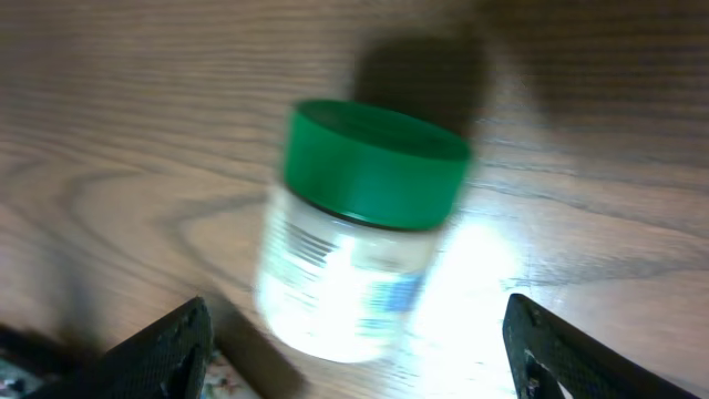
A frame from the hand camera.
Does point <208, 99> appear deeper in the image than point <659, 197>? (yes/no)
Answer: Yes.
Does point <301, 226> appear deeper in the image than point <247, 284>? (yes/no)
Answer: No.
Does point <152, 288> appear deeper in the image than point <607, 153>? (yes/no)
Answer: Yes.
